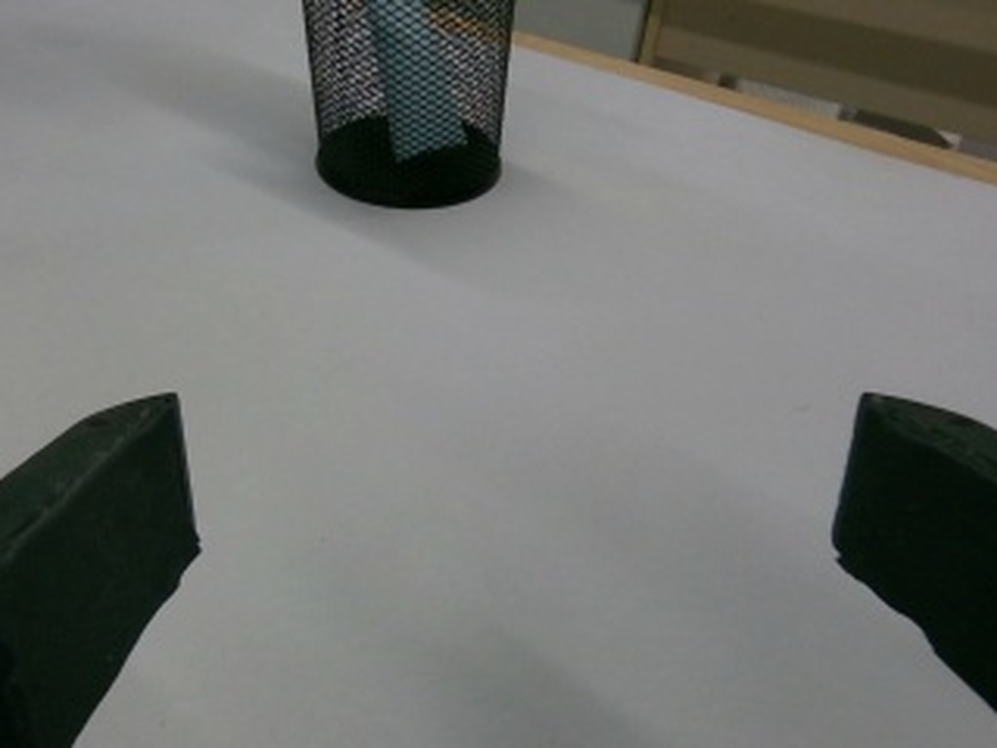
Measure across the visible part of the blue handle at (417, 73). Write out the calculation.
True size ≈ 2.4 cm
Endpoints: (384, 81), (447, 66)
Apparent size = √((447 − 384)² + (81 − 66)²) = 65 px
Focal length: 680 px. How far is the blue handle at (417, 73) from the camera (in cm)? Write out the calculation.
Depth = focal length × true size ÷ apparent size = 680 × 2.4 ÷ 65 = 25.1 cm
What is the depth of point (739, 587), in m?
0.160
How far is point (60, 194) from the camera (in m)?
0.274
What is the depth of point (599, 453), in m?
0.188
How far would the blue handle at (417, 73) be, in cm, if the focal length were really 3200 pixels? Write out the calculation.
Depth = focal length × true size ÷ apparent size = 3200 × 2.4 ÷ 65 = 118.2 cm
